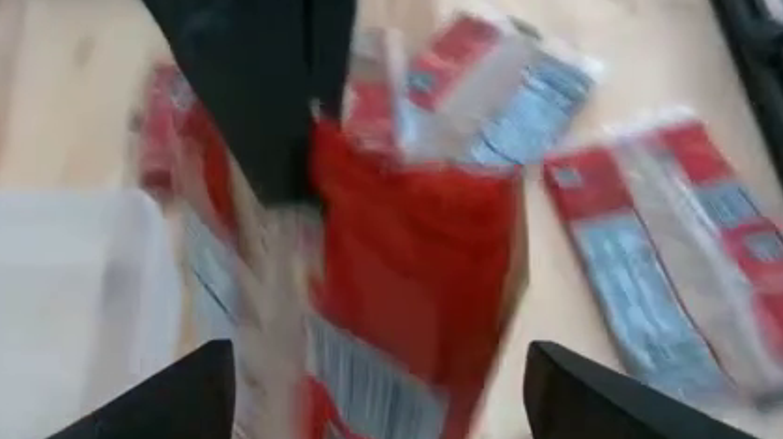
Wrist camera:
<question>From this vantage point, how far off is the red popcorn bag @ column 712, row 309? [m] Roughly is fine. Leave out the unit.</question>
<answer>0.30</answer>
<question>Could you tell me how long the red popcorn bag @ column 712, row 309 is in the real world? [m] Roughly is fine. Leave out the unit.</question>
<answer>0.17</answer>
